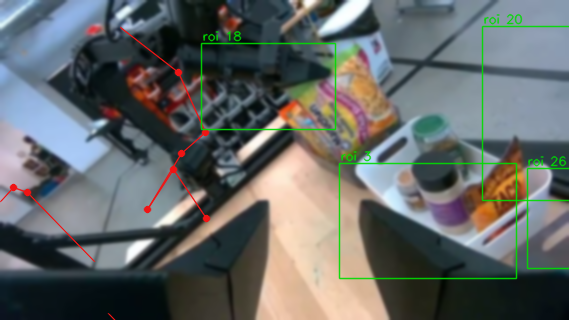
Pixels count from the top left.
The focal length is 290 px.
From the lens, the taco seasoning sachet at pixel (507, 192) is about 28.1 centimeters away.
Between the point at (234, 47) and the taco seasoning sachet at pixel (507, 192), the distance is 35.8 centimeters.
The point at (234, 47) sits 38.9 centimeters from the camera.
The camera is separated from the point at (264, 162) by 75.3 centimeters.
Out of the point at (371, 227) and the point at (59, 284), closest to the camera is the point at (59, 284).
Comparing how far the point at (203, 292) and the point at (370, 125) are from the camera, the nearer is the point at (203, 292).
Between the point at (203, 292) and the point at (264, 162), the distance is 70.9 centimeters.
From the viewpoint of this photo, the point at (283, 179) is 67.3 centimeters away.
